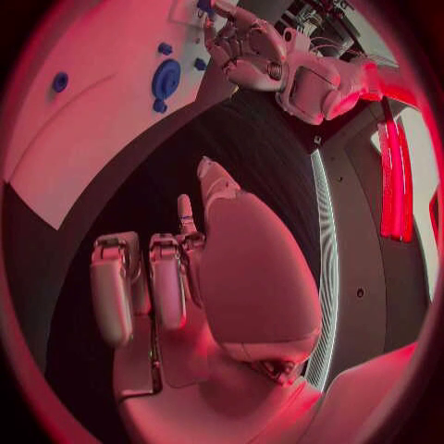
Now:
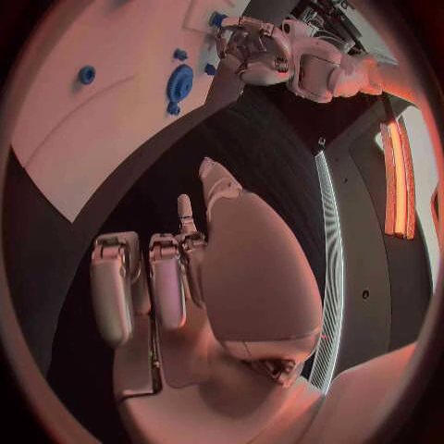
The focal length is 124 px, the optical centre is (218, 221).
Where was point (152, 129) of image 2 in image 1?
[137, 128]
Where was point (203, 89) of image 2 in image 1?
[193, 85]
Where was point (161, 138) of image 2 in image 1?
[149, 137]
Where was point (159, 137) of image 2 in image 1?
[147, 136]
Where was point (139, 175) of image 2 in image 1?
[126, 175]
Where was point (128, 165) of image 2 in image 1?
[114, 165]
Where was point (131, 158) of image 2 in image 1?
[117, 158]
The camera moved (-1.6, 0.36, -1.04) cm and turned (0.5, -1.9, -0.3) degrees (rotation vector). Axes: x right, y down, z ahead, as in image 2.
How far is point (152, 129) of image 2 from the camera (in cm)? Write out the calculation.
Match in image 1: (137, 128)
Lens distortion: too large to triangulate
Depth ≈ 19.8 cm
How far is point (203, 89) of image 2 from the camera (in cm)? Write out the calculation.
Match in image 1: (193, 85)
Lens distortion: too large to triangulate
Depth ≈ 25.5 cm
